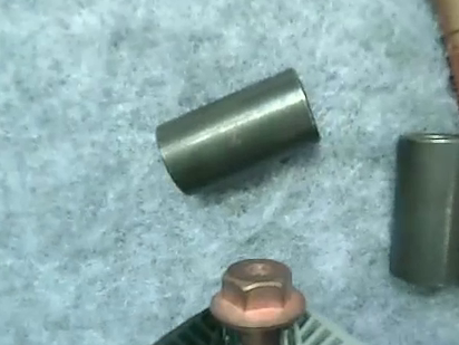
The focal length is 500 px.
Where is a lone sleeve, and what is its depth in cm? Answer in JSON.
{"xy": [237, 130], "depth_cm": 11.0}
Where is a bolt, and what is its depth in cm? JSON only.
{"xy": [256, 299], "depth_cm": 10.6}
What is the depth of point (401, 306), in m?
0.135
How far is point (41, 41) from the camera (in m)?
0.121
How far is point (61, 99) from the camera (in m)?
0.124
